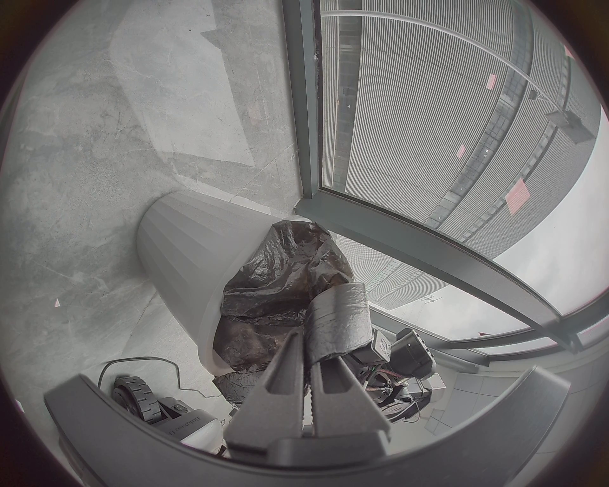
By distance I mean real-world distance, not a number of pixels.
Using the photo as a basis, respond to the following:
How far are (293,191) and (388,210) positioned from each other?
1.267 feet

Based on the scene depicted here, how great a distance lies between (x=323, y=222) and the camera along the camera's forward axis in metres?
0.66

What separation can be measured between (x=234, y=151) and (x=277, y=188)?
0.717ft

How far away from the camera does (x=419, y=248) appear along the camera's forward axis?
541 mm

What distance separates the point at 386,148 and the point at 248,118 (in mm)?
412

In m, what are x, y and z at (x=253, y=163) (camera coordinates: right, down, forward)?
(-0.126, -0.199, 0.369)

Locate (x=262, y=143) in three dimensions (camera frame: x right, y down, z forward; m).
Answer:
(-0.103, -0.250, 0.361)

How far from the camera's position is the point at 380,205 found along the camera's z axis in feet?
2.06

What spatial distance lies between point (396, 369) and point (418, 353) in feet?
0.12

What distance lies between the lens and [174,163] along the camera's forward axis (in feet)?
0.68

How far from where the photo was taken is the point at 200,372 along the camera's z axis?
0.49 m

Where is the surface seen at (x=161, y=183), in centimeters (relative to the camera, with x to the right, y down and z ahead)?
(-23.0, -9.9, 20.3)

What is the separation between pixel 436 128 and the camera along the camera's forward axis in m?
0.31

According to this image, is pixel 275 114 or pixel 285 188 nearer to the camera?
pixel 275 114

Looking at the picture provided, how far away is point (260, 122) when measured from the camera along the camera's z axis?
0.32 metres

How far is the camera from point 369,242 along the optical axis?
1.954ft

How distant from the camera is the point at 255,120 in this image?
0.30 m

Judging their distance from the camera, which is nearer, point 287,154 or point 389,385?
point 389,385

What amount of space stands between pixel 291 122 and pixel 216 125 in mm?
253

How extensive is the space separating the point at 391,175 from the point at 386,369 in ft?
1.85

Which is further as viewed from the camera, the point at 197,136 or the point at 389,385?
the point at 197,136

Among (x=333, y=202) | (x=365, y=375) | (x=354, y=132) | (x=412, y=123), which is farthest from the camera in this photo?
(x=333, y=202)

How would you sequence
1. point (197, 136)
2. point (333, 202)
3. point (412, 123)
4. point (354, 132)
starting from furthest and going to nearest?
point (333, 202), point (354, 132), point (412, 123), point (197, 136)
